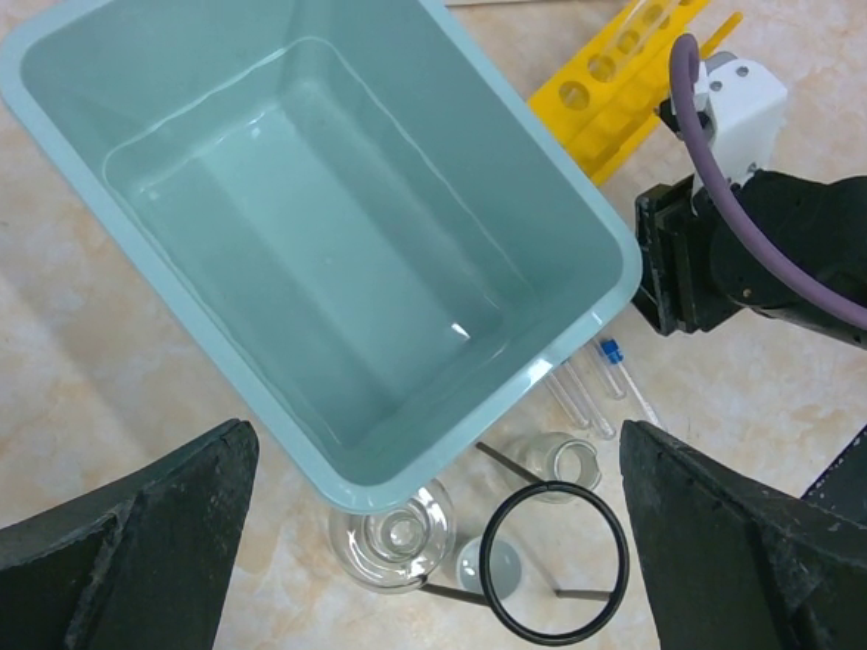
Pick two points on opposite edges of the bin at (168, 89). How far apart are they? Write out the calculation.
Real size: about 21.2 cm
Edge pixels: (166, 302), (478, 48)
Size in the image = sqrt((478 - 166)^2 + (302 - 48)^2) = 402 px
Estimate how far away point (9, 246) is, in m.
0.416
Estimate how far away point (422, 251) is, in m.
0.470
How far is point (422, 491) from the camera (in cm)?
40.3
